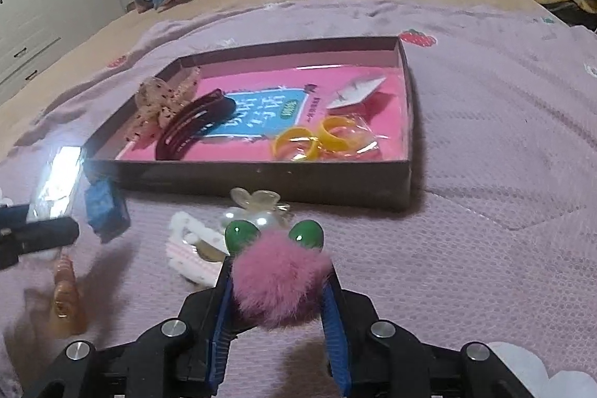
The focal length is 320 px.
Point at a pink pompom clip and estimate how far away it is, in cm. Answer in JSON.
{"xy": [278, 284], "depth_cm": 9.8}
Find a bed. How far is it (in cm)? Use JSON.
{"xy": [516, 211], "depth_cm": 16.6}
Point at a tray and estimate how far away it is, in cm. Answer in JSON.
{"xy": [260, 185], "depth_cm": 21.6}
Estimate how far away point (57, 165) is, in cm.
18.4
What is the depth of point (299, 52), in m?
0.368
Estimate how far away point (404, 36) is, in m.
0.389
